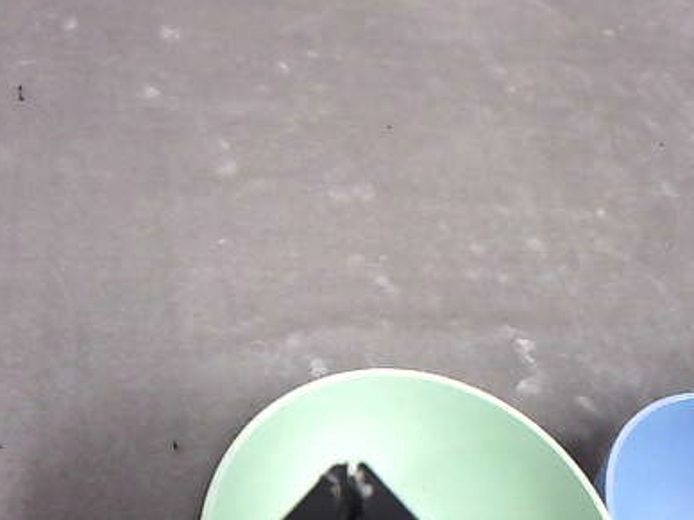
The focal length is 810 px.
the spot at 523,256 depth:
0.51 metres
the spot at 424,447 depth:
0.34 metres
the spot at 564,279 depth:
0.50 metres
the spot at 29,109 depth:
0.50 metres
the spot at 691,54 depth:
0.76 metres
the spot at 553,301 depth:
0.49 metres
